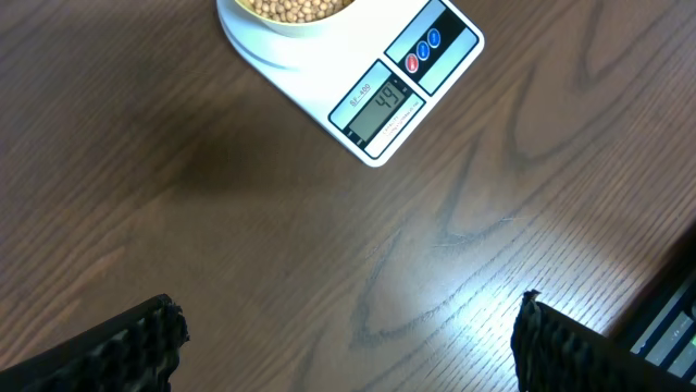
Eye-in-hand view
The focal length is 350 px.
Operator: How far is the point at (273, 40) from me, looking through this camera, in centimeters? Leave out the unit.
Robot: 28.2
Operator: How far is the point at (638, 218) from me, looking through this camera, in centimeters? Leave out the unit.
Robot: 31.1
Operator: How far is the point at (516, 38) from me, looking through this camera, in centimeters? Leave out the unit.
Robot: 31.9
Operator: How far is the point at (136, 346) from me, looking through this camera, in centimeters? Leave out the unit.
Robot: 7.9
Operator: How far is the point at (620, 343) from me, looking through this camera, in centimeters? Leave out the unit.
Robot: 30.0
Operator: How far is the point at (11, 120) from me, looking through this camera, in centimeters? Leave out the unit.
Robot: 31.8
